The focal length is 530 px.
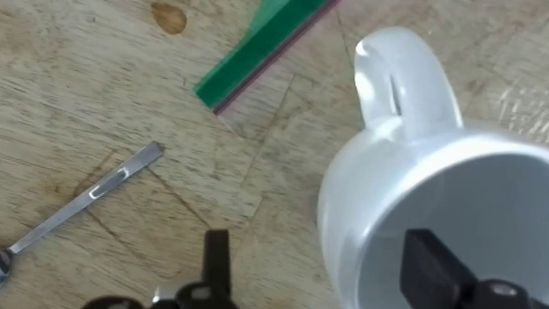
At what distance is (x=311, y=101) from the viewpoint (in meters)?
0.268

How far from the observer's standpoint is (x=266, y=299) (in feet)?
0.964

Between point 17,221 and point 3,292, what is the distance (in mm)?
44

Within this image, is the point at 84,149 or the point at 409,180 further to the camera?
the point at 84,149

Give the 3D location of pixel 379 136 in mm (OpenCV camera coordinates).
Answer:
(39, -6, 203)

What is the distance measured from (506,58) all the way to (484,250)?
96mm

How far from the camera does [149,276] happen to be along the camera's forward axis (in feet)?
0.925

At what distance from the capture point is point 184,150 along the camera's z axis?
267mm

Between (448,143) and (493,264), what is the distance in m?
0.087

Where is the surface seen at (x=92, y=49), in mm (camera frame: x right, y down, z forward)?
(-86, -50, 249)

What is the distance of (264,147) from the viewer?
27.2 cm

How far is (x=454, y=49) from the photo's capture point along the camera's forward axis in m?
0.269

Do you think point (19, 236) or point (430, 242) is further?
point (19, 236)

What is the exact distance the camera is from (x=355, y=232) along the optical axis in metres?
0.175

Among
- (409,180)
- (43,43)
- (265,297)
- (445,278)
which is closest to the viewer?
(445,278)

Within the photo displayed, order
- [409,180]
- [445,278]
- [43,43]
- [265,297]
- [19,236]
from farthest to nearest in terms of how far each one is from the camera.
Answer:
[265,297], [19,236], [43,43], [409,180], [445,278]

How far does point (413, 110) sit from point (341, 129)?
9.0cm

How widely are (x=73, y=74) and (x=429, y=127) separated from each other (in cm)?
16.5

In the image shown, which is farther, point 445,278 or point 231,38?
point 231,38

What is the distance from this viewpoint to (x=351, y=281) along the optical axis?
6.87 inches

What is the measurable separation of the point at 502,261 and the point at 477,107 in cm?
8.4

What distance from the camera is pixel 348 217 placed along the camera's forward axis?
183 mm

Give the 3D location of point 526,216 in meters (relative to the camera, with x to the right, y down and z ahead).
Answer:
(0.097, 0.024, 0.216)
